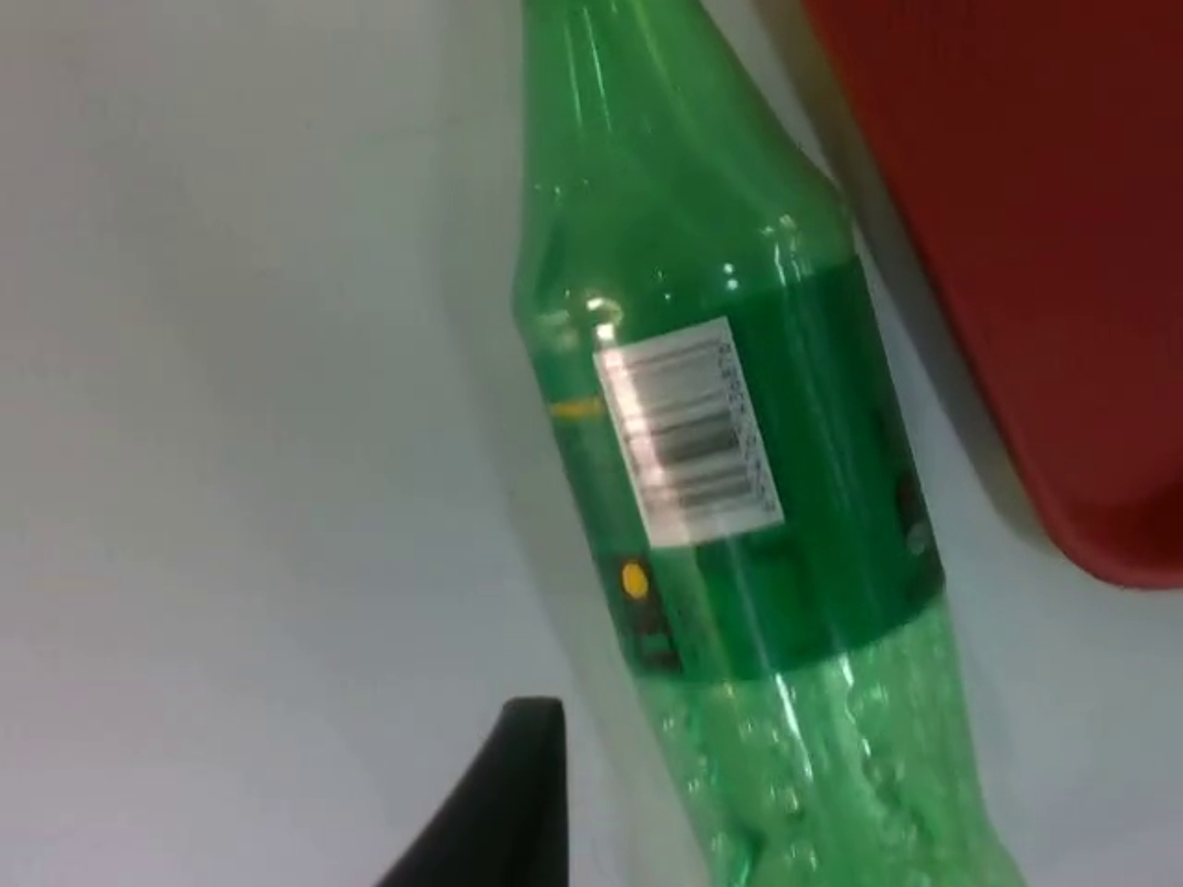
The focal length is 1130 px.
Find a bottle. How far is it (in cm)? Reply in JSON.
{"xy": [692, 305], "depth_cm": 17.4}
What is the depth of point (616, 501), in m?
0.186
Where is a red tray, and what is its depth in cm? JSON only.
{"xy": [1021, 121], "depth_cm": 23.6}
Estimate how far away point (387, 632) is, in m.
0.230
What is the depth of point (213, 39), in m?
0.213
